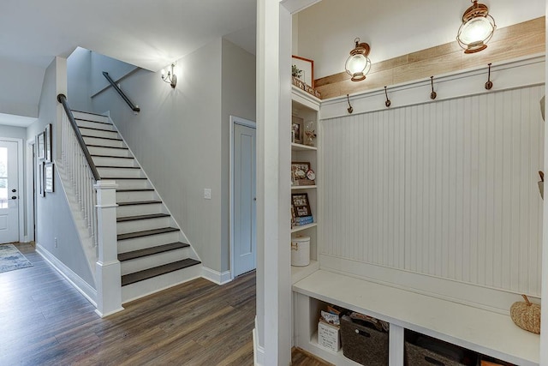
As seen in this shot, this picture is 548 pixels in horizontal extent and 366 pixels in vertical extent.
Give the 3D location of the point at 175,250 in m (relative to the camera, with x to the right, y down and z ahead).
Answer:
(-1.21, 0.83, 3.18)

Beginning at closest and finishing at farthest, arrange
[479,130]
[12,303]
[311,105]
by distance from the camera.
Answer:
[479,130], [311,105], [12,303]

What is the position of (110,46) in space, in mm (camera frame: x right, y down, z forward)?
(-1932, -1604, 3057)

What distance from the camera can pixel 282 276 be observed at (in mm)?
1552

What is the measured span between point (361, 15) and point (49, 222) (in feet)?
15.3

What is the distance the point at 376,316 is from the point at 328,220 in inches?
32.1

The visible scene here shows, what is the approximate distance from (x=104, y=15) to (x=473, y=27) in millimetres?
3022

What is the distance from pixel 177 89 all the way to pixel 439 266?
11.4 feet

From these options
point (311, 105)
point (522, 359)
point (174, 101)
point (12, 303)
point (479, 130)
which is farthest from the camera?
point (174, 101)

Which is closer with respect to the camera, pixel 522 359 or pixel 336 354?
pixel 522 359

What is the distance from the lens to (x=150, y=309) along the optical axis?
7.89 ft

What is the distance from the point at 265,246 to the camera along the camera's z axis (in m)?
1.58

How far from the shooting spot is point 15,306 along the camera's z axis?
2.46 metres

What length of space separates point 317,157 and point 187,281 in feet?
6.96

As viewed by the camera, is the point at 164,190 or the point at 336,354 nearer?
the point at 336,354

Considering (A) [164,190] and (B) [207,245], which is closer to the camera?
(B) [207,245]

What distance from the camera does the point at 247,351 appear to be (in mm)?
1834

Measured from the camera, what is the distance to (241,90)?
127 inches

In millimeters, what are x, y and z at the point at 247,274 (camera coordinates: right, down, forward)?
(-331, 1161, 3287)

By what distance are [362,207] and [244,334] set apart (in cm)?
135

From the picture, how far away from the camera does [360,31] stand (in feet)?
6.58

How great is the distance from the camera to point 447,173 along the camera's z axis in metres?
1.64

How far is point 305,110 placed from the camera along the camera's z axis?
2.17 metres
